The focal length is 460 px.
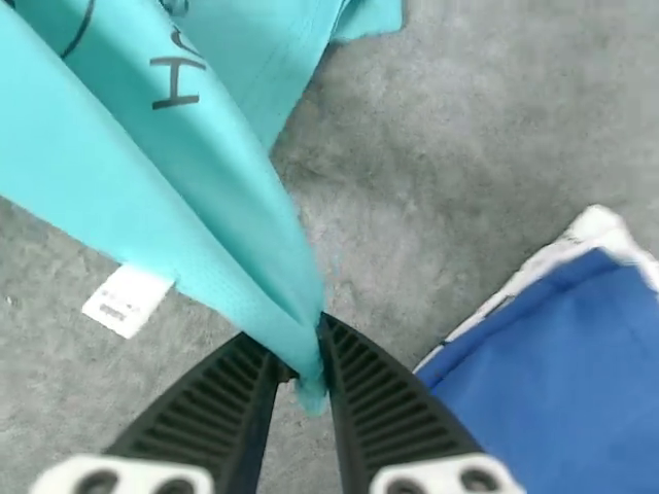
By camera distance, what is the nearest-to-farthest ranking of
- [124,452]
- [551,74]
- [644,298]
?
1. [124,452]
2. [644,298]
3. [551,74]

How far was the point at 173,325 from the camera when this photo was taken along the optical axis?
242 millimetres

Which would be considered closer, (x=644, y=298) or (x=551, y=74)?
(x=644, y=298)

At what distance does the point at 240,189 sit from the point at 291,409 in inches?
6.60

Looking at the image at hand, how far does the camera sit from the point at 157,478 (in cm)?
7.2

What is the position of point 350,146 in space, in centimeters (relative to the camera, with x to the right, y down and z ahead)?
(0.6, -5.2, 24.0)

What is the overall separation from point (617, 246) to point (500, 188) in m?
0.064

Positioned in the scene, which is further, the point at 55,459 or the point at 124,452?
the point at 55,459

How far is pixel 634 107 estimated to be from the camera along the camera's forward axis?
0.258 metres

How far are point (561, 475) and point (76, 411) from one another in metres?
0.255

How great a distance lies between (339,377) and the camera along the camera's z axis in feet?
0.350

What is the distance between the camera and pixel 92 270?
0.232 m

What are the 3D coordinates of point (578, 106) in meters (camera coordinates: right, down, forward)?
(0.130, -0.077, 0.253)

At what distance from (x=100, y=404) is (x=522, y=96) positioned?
0.275 meters

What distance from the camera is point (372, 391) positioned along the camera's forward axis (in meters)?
0.100

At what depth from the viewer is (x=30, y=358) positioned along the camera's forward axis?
234mm

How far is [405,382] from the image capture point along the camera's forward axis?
0.331 ft

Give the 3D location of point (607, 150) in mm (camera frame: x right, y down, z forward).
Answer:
(149, -54, 260)

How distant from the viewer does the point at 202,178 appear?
0.127 metres

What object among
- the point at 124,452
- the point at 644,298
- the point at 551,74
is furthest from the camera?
the point at 551,74

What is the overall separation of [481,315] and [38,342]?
0.758 ft

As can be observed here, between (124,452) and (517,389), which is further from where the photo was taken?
(517,389)

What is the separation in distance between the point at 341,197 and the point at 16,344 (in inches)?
7.03
